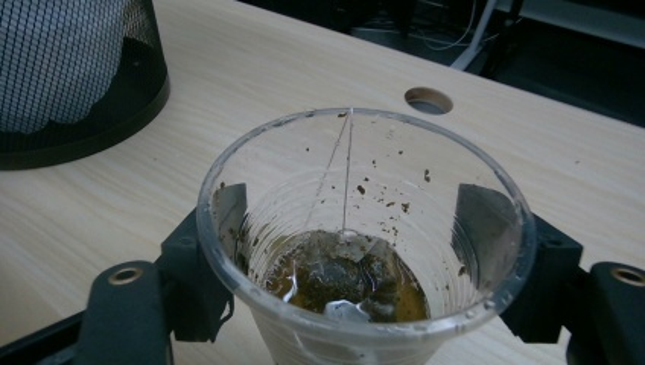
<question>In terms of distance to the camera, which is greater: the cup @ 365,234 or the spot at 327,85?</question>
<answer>I'd go with the spot at 327,85.</answer>
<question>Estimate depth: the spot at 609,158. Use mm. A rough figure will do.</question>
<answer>295 millimeters.</answer>
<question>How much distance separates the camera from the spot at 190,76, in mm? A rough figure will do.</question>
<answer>It's 341 millimeters away.</answer>
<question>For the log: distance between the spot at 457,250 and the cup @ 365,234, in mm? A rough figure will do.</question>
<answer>I get 54 millimeters.</answer>
